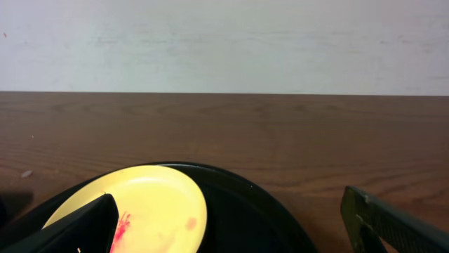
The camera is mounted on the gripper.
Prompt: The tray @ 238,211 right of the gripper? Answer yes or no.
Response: yes

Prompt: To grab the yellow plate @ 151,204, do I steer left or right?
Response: left

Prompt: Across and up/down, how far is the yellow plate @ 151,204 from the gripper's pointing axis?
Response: left: 9.5 centimetres / down: 14.7 centimetres

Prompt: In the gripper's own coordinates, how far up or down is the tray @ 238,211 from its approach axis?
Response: down: 14.7 centimetres

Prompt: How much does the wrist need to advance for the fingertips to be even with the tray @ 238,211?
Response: roughly 14.6 centimetres

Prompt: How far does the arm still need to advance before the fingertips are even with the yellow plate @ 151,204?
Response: roughly 15.7 centimetres

